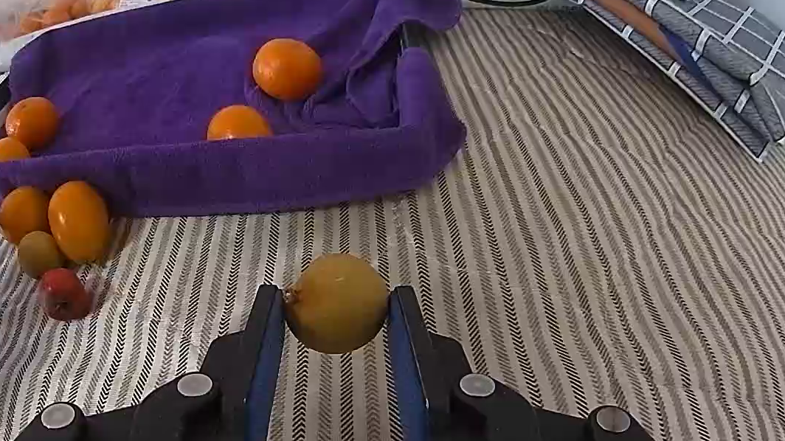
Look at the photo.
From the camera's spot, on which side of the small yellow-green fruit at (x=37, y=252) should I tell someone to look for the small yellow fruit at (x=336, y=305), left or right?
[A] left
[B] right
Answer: B
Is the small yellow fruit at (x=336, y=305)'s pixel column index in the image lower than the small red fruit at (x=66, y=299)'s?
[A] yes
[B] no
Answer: B
